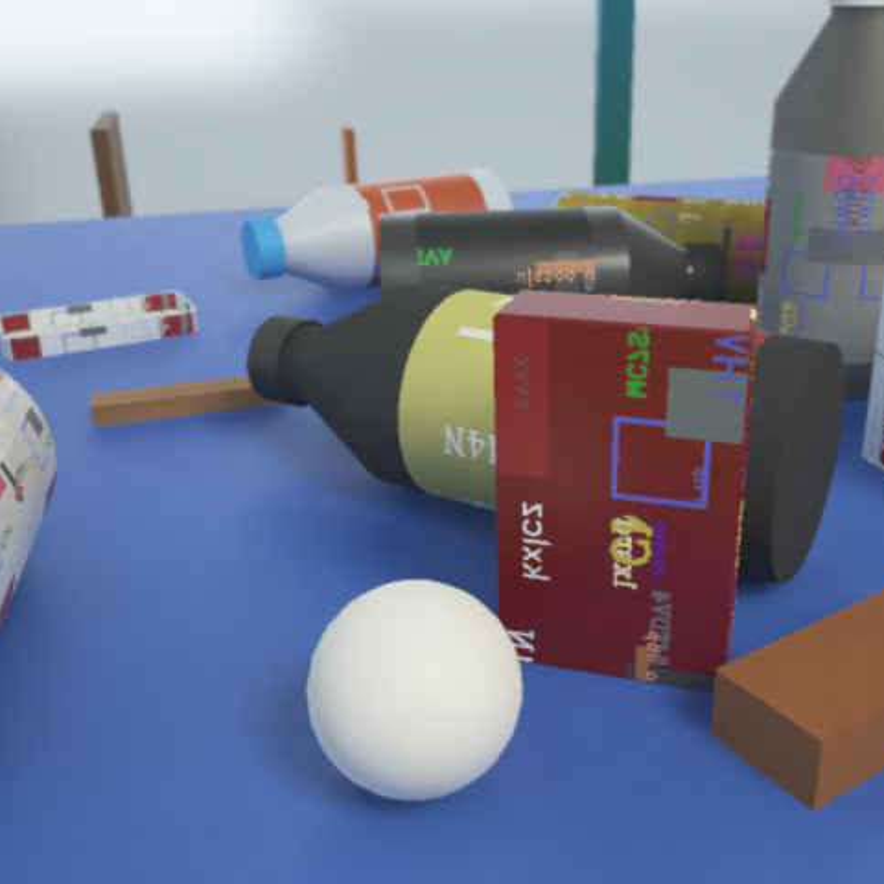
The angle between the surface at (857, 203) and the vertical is 0°.
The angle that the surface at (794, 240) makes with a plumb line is 0°.
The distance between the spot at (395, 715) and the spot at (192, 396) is 24.5 centimetres.
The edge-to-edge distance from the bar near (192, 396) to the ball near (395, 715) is 20.4 centimetres.
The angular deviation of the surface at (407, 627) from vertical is 67°.
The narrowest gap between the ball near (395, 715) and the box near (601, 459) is 2.2 centimetres.
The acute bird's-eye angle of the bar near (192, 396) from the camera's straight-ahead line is 76°.
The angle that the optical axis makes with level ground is 23°.
